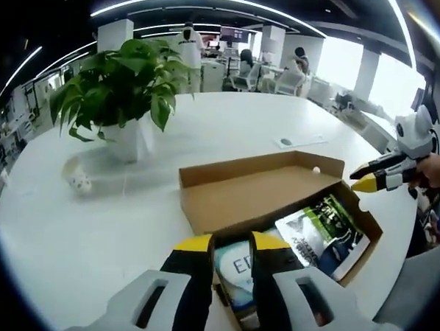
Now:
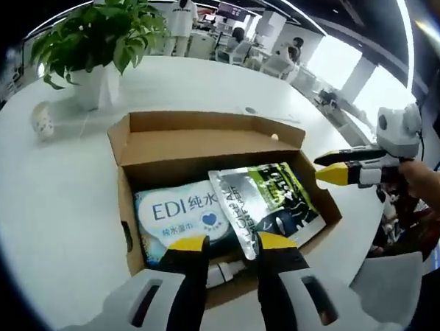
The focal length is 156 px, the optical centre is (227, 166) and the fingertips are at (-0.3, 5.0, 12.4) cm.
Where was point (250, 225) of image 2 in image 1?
[315, 259]
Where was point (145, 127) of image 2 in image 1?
[197, 182]
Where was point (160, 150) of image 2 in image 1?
[224, 206]
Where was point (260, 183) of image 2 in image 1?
[315, 221]
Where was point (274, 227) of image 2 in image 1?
[331, 255]
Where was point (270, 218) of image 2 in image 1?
[328, 249]
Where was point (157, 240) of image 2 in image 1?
[241, 289]
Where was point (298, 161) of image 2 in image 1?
[342, 190]
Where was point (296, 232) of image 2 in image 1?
[348, 256]
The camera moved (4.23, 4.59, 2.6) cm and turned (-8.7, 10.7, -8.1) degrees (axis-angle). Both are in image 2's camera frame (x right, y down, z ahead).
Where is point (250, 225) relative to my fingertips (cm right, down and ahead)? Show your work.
Match in image 1: (315, 259)
Lens distortion: too large to triangulate
Estimated depth: about 17.1 cm
Right of the camera: about 2.7 cm
Down from the camera: about 6.8 cm
Offset = (right, down, depth) - fingertips = (2.7, 6.8, 17.1) - (-0.3, 5.0, 12.4) = (3.0, 1.8, 4.7) cm
Between the fingers? no
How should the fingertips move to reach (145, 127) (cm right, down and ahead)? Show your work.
Match in image 1: (197, 182)
Lens distortion: too large to triangulate
Estimated depth: about 26.7 cm
Right of the camera: about -16.0 cm
Down from the camera: about -7.4 cm
Offset = (right, down, depth) - fingertips = (-16.0, -7.4, 26.7) - (-0.3, 5.0, 12.4) = (-15.7, -12.4, 14.3) cm
Between the fingers? no
